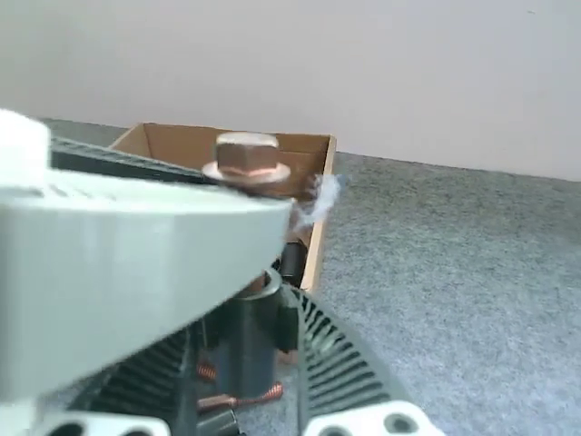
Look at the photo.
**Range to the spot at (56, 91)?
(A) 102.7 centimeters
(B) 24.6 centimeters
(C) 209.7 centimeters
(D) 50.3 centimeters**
(D) 50.3 centimeters

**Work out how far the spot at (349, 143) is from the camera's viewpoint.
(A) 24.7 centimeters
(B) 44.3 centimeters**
(B) 44.3 centimeters

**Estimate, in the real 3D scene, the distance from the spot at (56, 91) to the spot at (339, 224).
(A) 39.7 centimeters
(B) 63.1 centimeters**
(A) 39.7 centimeters

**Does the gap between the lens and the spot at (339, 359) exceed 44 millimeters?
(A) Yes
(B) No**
(A) Yes

